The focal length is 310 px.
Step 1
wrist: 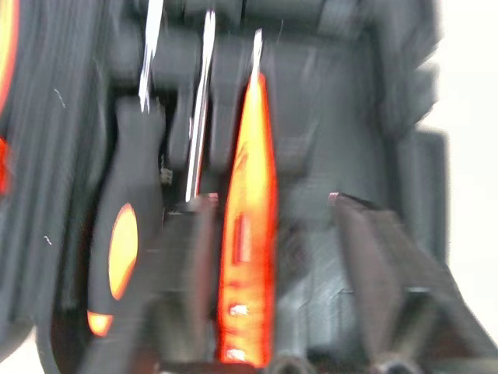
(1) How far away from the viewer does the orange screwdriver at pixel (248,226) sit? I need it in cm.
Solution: around 11.3 cm
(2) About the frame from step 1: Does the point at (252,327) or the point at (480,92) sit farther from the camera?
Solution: the point at (480,92)
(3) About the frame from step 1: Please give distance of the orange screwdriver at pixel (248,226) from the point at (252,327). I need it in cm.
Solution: around 3.4 cm
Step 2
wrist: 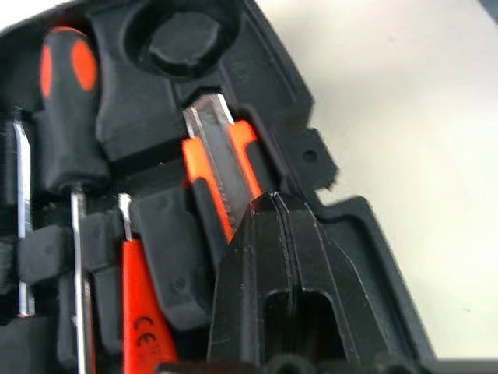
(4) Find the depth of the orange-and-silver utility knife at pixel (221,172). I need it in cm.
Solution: around 11.0 cm
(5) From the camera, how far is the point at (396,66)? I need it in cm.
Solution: around 14.2 cm
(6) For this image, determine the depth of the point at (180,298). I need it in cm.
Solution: around 9.5 cm
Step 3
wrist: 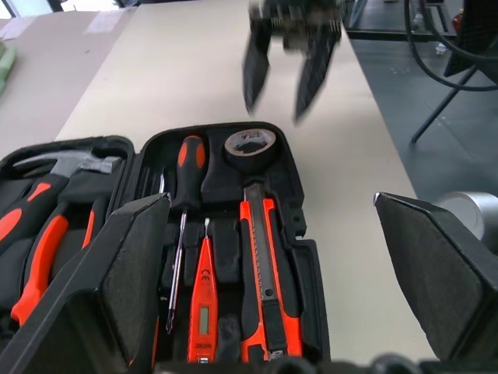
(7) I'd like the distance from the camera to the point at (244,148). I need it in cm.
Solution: around 28.9 cm
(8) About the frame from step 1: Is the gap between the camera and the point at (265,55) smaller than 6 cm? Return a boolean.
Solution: false
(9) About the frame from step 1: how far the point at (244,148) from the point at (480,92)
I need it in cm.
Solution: around 14.3 cm
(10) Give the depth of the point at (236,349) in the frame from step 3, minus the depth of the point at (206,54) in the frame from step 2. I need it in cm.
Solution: 4.3 cm
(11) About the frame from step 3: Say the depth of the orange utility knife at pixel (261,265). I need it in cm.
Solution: around 21.2 cm
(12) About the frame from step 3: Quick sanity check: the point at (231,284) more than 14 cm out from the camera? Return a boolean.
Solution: true
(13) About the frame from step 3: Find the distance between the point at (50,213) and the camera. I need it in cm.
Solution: around 26.0 cm
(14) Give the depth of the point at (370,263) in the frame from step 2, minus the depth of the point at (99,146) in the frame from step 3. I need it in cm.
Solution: -22.1 cm
